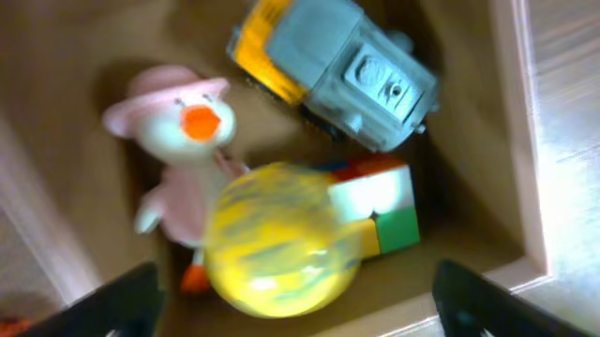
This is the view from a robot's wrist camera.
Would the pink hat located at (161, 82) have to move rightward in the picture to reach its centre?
yes
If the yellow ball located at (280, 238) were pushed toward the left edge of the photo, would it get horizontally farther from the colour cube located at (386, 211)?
yes
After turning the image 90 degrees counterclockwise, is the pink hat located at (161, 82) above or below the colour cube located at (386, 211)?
below
